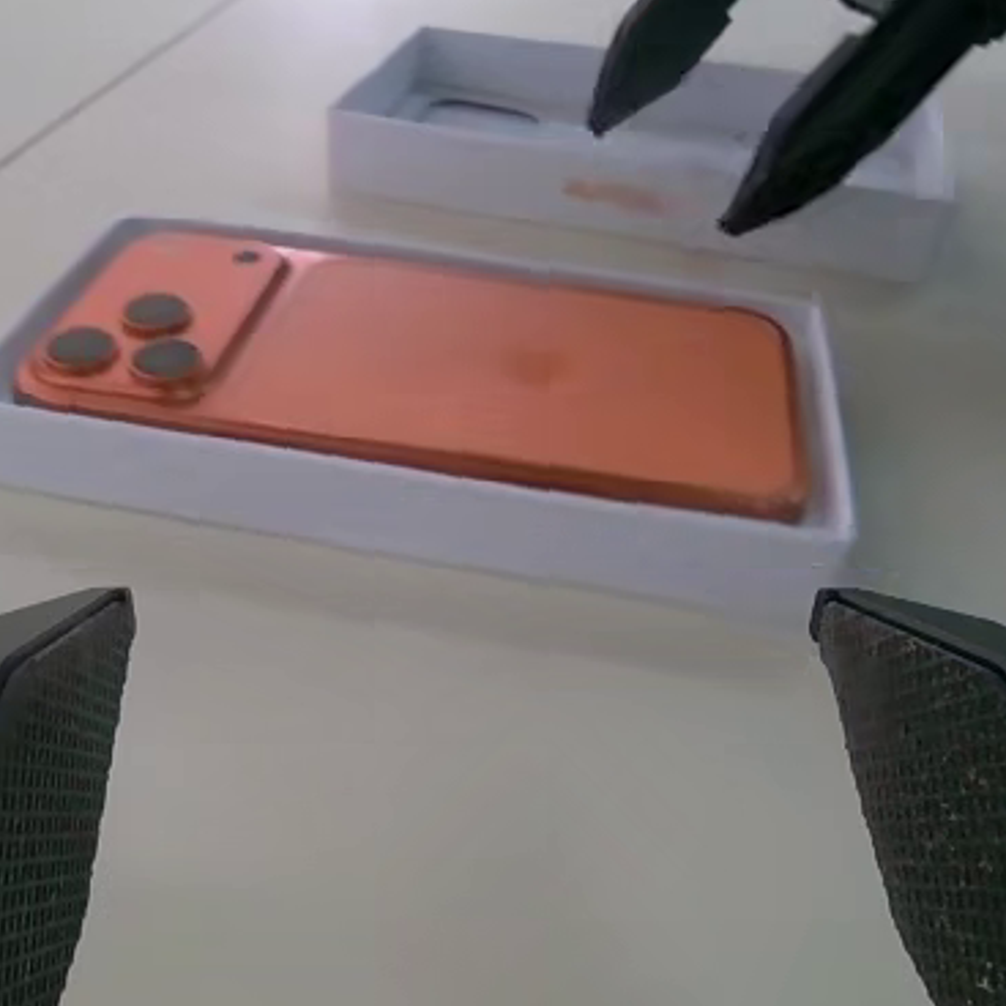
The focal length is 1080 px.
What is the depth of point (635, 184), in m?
0.328
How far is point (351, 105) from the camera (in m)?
0.362
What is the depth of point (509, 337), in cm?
24.7
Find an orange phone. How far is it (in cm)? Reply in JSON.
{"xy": [602, 436], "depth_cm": 21.8}
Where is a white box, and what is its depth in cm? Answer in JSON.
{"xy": [414, 135], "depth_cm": 34.1}
